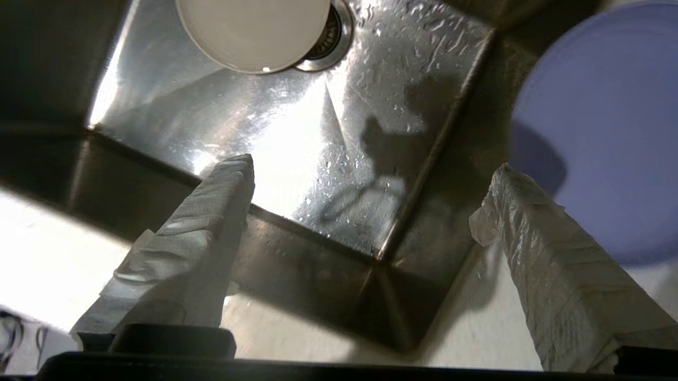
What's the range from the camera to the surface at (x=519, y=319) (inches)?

Roughly 11.8 in from the viewpoint.

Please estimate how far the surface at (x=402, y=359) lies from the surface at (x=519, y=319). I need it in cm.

Looks like 10.9 cm.

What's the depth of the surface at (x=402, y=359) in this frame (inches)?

Close to 12.0 in.

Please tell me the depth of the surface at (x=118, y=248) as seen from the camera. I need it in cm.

Maybe 29.4 cm.

